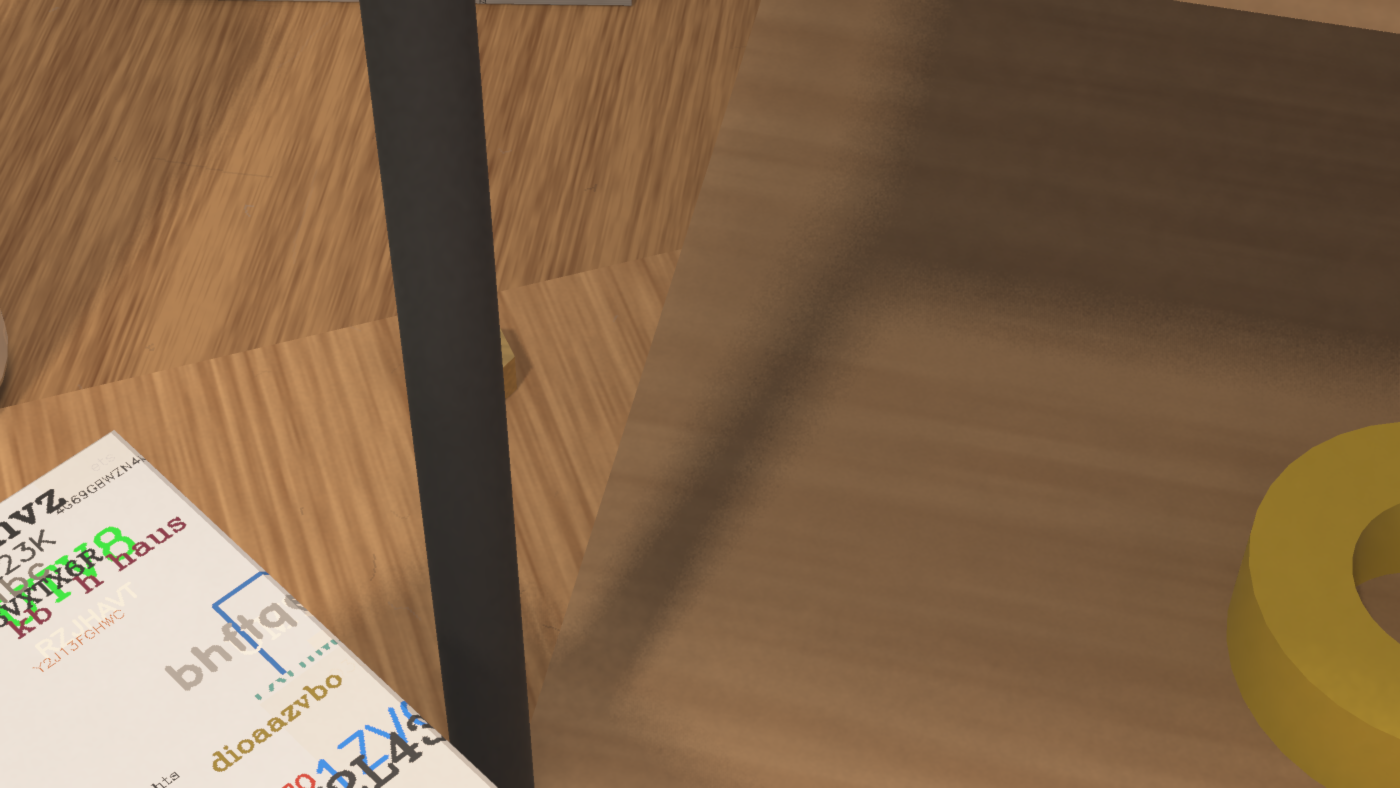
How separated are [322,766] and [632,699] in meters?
0.121

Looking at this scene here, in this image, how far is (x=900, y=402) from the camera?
401 mm

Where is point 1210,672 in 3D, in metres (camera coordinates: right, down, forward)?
(0.078, 0.042, 0.366)

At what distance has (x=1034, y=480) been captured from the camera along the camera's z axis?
39.0 cm

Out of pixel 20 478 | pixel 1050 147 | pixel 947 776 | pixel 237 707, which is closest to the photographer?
pixel 237 707

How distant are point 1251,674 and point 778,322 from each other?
0.339 feet

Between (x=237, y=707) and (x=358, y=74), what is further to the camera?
(x=358, y=74)

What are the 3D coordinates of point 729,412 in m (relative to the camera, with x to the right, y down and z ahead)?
(0.005, 0.003, 0.399)

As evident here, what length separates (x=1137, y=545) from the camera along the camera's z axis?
0.382 m

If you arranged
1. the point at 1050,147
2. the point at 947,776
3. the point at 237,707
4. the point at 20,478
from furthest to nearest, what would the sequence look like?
the point at 1050,147, the point at 20,478, the point at 947,776, the point at 237,707

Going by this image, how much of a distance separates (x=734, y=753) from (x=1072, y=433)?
0.277ft

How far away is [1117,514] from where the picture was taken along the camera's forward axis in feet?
1.265

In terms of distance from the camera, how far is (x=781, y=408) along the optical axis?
0.400 m

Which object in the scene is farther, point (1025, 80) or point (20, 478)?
point (1025, 80)

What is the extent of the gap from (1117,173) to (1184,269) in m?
0.026

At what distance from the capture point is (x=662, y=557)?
37.9cm

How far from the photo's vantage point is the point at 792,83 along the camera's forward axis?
0.453 m

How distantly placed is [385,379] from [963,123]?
11.9cm

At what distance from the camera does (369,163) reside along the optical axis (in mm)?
449

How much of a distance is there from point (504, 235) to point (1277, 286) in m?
0.138

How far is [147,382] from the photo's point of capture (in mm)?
409

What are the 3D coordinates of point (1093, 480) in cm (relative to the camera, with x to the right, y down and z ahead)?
(6.4, 1.4, 39.0)
